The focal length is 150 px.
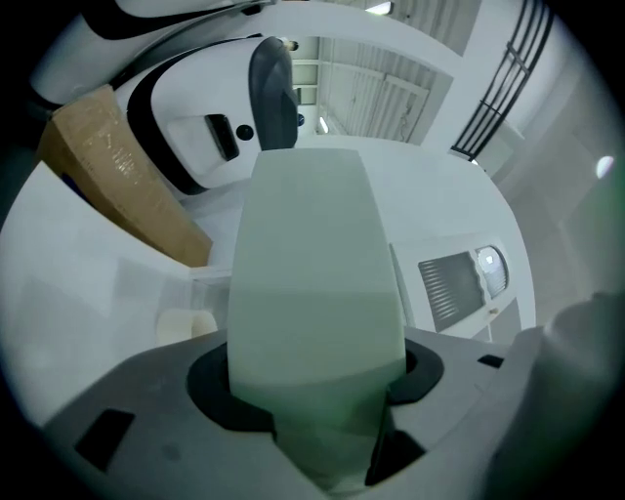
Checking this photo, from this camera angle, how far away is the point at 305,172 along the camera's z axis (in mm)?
98

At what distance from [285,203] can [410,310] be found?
333mm

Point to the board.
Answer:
[312,264]

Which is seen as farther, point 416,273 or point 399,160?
point 399,160

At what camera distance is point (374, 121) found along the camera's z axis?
1873mm

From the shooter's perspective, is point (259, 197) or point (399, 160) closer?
point (259, 197)

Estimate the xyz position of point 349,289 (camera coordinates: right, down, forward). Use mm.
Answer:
(17, 20, 69)

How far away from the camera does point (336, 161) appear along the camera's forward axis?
0.101 metres

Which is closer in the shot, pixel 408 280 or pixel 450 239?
pixel 408 280

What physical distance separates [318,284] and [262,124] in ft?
1.552

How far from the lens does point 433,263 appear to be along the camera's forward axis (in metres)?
0.324

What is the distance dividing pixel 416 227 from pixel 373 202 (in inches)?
28.50

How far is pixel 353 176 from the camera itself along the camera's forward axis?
0.096m

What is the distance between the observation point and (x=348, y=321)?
0.207 ft

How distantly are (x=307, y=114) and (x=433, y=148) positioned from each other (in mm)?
4731

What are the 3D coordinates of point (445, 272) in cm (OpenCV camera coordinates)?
(35.1, 6.4, 31.7)

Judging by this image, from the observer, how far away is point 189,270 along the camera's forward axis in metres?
0.292

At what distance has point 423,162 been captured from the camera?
958 mm
